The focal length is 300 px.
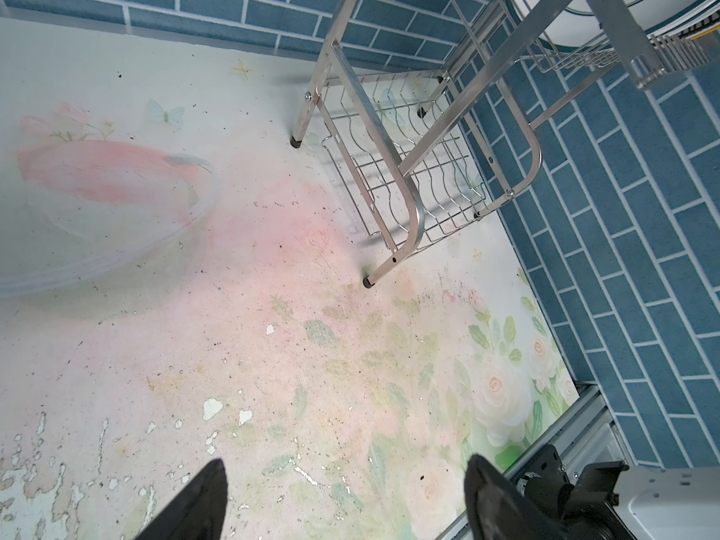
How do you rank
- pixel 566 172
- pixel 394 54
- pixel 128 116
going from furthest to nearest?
pixel 394 54 → pixel 566 172 → pixel 128 116

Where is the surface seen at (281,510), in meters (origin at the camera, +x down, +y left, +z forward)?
(0.235, 0.083, 0.298)

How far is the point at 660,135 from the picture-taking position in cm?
49.7

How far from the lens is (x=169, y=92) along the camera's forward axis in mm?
389

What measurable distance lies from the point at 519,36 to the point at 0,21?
513 millimetres

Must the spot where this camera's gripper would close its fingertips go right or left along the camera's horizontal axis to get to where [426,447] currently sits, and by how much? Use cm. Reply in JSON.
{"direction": "right", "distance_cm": 9.4}

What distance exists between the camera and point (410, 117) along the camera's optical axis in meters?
0.612

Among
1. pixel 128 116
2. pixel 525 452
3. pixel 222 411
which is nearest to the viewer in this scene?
pixel 222 411

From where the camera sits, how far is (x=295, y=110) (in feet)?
1.576

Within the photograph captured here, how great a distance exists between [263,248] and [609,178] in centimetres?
59.0

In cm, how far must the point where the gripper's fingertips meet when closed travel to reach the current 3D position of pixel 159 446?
27.4

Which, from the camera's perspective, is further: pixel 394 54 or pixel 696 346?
pixel 394 54

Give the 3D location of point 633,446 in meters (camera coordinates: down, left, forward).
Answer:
(0.324, -0.534, 0.597)

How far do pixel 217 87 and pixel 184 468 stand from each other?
0.441m

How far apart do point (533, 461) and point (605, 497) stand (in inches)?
5.65

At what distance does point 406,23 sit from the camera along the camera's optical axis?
23.26 inches

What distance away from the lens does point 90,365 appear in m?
0.264

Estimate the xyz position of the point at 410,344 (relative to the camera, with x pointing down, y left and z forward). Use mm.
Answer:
(104, -73, 442)

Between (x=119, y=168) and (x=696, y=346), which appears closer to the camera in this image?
(x=119, y=168)

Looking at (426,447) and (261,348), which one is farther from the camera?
(426,447)

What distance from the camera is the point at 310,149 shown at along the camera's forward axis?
469 mm

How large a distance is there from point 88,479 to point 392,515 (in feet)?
1.028

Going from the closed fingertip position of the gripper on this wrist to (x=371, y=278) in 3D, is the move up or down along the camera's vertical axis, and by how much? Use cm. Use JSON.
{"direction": "up", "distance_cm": 4.2}

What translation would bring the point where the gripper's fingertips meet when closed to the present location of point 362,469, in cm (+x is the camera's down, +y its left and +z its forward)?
(16.8, -0.7, 25.9)

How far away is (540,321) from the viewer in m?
0.610

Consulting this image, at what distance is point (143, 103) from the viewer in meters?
0.369

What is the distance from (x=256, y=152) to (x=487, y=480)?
1.430 ft
